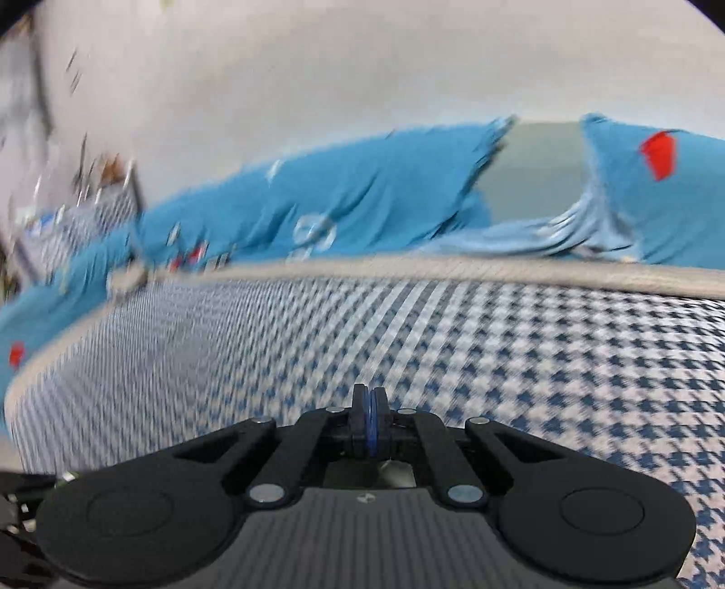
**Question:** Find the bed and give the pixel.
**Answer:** (521, 344)

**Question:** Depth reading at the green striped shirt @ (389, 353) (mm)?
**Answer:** I can't find the green striped shirt in this picture.

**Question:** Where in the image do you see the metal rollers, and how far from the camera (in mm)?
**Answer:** I can't spot any metal rollers.

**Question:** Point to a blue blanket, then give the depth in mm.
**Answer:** (362, 194), 424 mm

